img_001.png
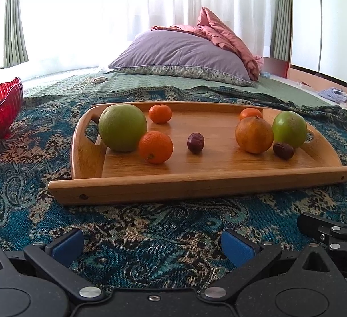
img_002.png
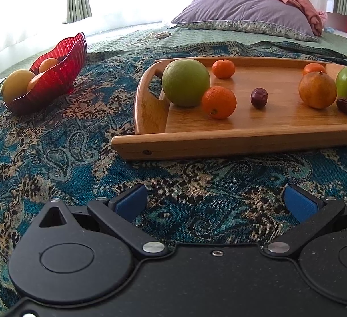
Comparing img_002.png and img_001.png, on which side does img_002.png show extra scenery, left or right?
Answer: Left.
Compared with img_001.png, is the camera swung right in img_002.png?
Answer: No.
